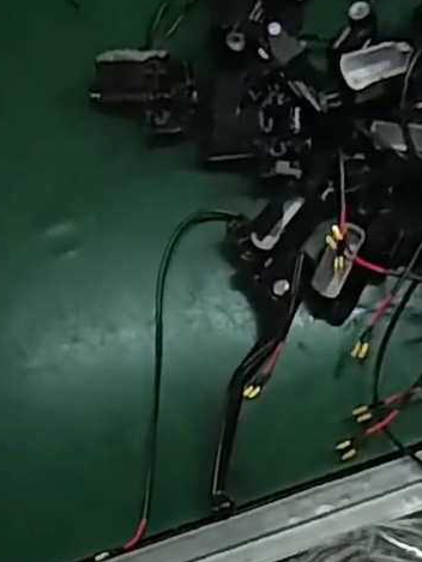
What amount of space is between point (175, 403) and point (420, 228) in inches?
8.29

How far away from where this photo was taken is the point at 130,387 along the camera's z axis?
0.528 m

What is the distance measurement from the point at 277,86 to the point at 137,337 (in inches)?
7.89

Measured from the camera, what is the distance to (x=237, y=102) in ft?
1.764

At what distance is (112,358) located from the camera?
0.532 metres

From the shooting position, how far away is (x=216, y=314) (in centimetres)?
53.8

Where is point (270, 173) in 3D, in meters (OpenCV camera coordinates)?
(0.041, -0.074, 0.523)

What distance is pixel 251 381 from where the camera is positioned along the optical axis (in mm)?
524

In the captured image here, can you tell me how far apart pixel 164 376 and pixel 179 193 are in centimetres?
13.2

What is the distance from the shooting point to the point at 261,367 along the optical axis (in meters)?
0.526

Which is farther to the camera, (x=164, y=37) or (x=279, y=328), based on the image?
(x=164, y=37)

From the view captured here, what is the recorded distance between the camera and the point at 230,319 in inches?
21.18

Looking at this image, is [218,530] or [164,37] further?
[164,37]

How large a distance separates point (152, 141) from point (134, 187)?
0.114 ft

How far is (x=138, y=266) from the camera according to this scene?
538mm

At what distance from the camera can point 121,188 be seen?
0.551 meters

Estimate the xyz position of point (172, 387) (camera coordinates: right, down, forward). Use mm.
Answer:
(-28, 76, 526)

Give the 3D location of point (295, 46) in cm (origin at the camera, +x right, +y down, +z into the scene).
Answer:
(5.8, -15.9, 52.7)

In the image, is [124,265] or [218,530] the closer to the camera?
[218,530]

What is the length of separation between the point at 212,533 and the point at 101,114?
0.309 m

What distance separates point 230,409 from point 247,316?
7.0 centimetres
